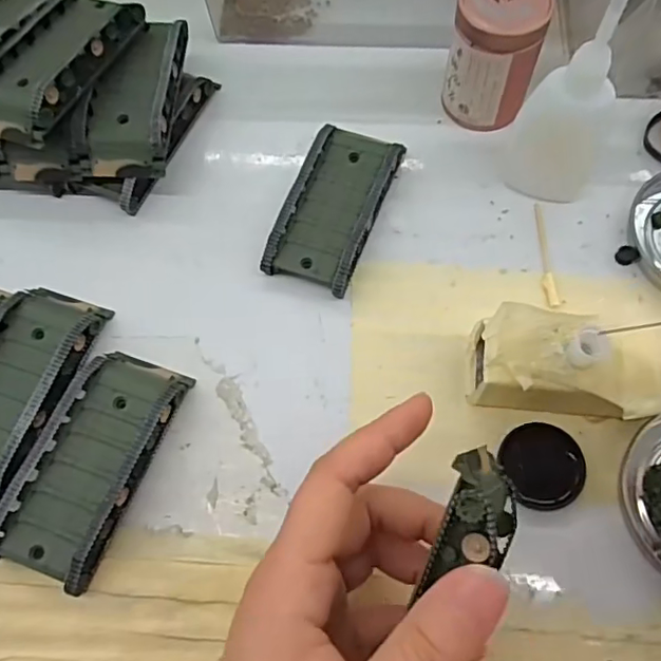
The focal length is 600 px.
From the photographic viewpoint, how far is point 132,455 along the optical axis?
0.25 metres

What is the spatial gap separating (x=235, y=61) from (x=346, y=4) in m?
0.08

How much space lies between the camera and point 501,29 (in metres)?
0.28

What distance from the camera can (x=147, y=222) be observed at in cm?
32.3

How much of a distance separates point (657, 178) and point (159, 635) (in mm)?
315

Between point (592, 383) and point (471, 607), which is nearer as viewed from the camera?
point (471, 607)

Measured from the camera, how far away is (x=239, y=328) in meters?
0.29

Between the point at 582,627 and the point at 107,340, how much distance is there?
0.24m

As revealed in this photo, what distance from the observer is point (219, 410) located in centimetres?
27.6

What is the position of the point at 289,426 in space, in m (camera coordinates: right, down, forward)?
(-0.018, 0.043, 0.271)

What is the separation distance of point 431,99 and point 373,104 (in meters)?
0.03

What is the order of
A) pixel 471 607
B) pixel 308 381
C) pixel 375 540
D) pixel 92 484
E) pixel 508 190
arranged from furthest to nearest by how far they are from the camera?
1. pixel 508 190
2. pixel 308 381
3. pixel 92 484
4. pixel 375 540
5. pixel 471 607

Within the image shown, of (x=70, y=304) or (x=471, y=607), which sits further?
(x=70, y=304)

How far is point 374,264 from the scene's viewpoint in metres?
0.30

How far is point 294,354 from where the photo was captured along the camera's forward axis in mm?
286

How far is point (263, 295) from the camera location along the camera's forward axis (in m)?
0.30

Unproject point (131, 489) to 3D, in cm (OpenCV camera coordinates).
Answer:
(-8.3, 6.6, 25.1)

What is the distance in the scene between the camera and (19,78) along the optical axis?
298 millimetres

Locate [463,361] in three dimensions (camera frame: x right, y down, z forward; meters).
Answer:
(0.062, 0.015, 0.279)

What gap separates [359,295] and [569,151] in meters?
0.12

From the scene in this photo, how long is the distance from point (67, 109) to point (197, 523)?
20.9cm

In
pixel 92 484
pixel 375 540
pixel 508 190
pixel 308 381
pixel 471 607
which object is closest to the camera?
pixel 471 607

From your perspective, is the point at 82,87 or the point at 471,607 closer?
the point at 471,607
